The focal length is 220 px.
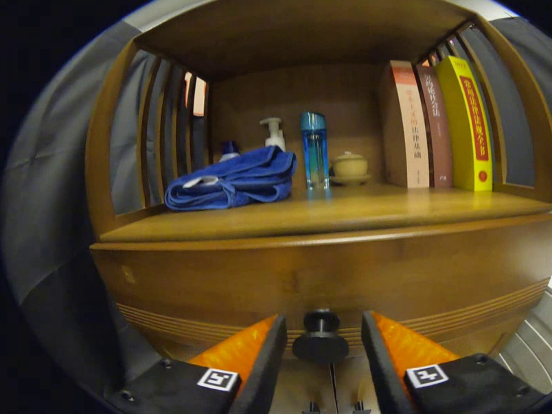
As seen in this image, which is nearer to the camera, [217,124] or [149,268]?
[149,268]

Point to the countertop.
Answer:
[328,212]

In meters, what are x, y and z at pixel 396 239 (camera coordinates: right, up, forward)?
(0.085, -0.026, 0.143)

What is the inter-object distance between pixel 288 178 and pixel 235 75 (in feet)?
1.423

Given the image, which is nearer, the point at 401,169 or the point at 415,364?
the point at 415,364

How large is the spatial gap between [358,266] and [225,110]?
1.834 ft

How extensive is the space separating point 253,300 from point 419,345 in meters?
0.133

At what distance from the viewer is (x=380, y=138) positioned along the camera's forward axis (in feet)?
1.534

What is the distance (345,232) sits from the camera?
0.520 ft

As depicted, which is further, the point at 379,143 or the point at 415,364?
the point at 379,143

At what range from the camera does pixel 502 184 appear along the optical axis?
0.199m

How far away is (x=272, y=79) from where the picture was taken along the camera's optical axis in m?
0.504

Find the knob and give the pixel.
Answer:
(320,339)

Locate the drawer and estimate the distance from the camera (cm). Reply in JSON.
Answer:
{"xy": [328, 283], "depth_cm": 15.7}

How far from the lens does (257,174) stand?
0.964ft

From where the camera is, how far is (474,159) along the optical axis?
0.752 feet

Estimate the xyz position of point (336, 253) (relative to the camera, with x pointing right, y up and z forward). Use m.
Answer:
(0.043, -0.037, 0.152)

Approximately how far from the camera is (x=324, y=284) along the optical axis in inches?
6.21

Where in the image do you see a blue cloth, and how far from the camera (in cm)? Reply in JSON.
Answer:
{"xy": [232, 181], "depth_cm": 29.2}

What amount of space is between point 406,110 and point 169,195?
0.405 metres

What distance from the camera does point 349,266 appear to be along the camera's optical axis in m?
0.152
